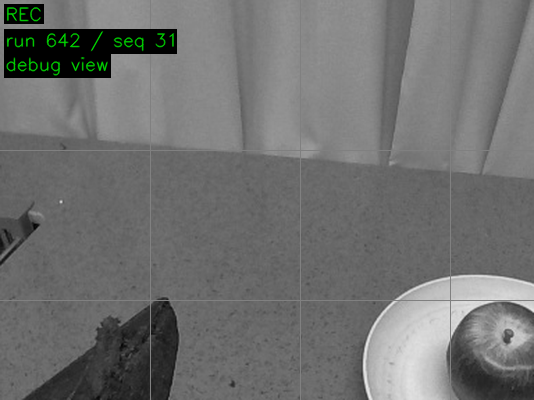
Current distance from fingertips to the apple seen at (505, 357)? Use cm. 30
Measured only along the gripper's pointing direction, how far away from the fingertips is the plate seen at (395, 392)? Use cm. 22
